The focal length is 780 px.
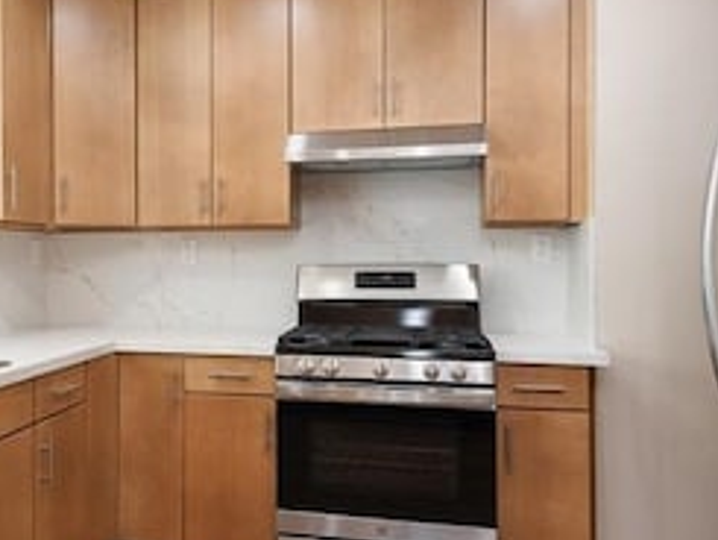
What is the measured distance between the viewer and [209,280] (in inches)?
138

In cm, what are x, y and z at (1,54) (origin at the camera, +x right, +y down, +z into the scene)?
(-131, -79, 263)

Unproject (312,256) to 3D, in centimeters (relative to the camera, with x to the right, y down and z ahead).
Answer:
(-23, -6, 345)

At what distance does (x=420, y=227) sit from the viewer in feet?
11.2

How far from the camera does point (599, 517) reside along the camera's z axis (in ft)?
9.63

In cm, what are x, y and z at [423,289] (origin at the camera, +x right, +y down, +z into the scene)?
(23, 7, 328)

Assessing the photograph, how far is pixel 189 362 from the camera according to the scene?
2927 millimetres

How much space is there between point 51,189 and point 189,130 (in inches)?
24.8

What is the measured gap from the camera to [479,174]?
11.0ft

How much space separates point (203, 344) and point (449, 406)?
93 centimetres

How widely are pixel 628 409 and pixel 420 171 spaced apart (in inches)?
47.7

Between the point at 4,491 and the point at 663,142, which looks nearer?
the point at 4,491

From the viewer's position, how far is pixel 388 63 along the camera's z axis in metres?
3.13

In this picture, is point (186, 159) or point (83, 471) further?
point (186, 159)

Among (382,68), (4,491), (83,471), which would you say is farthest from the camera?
(382,68)

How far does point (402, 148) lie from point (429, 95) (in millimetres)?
286

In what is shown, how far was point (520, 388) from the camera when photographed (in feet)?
9.29

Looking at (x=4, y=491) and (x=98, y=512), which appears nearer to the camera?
(x=4, y=491)

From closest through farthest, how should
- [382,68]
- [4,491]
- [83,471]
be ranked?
[4,491]
[83,471]
[382,68]

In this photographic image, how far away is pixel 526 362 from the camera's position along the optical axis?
281cm

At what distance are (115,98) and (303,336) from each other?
1.30 m

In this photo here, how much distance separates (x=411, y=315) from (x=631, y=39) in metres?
1.26

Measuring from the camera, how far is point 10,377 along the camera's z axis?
2079mm
